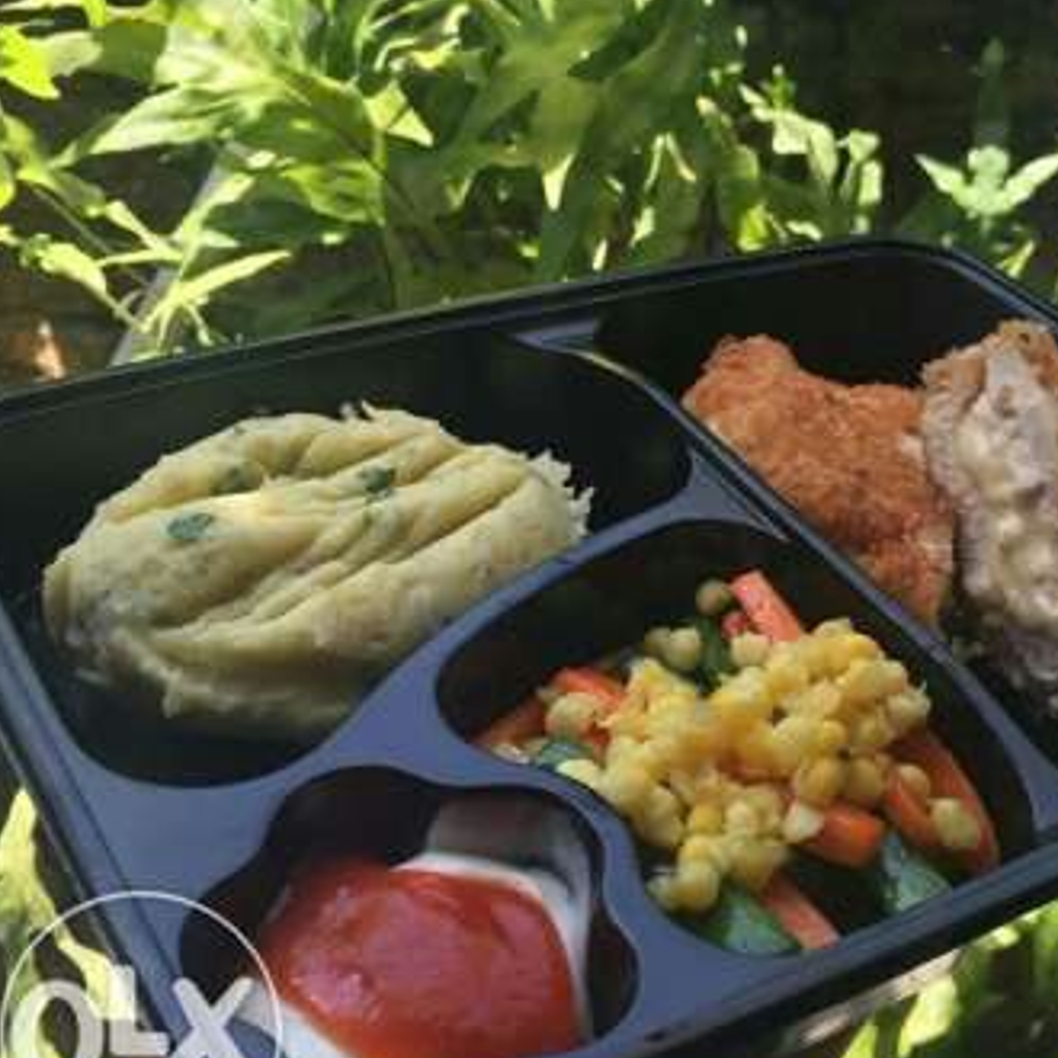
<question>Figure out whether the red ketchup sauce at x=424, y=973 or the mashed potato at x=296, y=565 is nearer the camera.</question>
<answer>the red ketchup sauce</answer>
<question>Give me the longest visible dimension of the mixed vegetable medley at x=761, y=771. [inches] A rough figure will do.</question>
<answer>3 inches</answer>
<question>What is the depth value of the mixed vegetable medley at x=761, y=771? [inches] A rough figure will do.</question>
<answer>17 inches</answer>
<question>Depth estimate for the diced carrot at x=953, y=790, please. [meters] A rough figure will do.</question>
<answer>0.45 meters</answer>
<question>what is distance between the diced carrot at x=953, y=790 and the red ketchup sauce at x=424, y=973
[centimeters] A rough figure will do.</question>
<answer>10 centimeters</answer>
